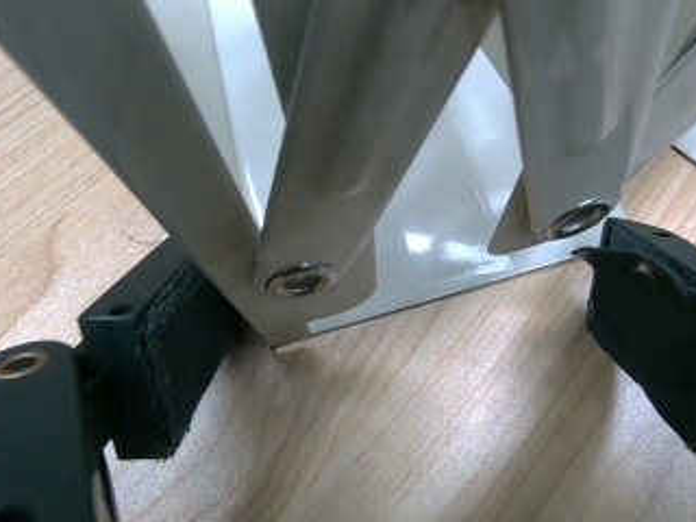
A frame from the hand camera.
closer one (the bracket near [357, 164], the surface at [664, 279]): the bracket near [357, 164]
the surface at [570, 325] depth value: 3.8 inches
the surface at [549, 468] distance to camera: 3.4 inches
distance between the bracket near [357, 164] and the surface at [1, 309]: 3.8 inches
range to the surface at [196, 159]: 2.0 inches
